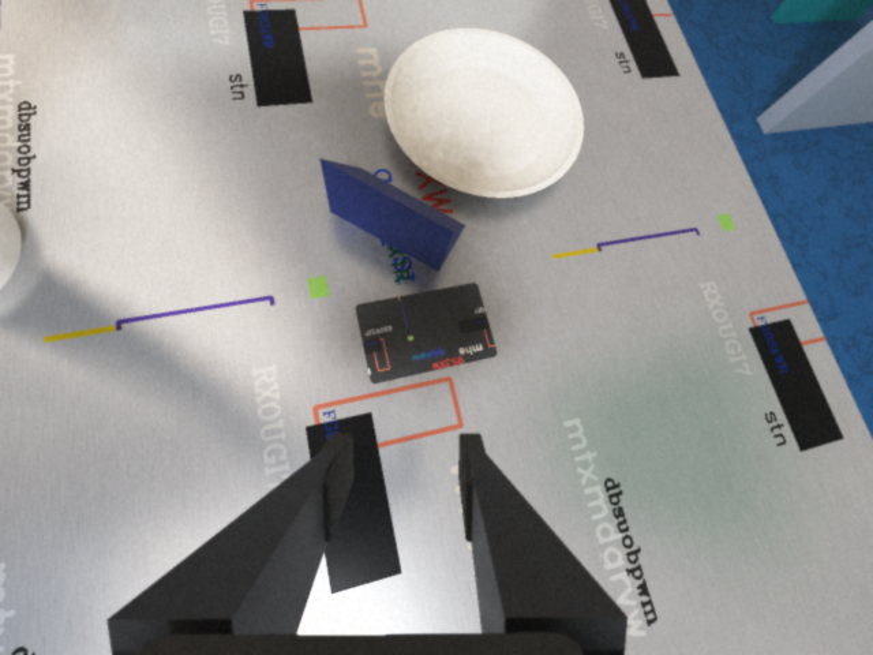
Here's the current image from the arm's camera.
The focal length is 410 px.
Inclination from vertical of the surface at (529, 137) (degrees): 90°
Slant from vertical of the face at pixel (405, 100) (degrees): 65°
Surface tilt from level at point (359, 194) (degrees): 90°
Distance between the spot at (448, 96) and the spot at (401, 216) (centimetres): 14.4 cm
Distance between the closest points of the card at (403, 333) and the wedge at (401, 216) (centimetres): 1.3 cm
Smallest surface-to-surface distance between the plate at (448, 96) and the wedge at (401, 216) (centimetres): 1.8 cm
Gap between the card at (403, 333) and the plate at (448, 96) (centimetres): 6.2 cm
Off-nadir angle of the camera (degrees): 18°
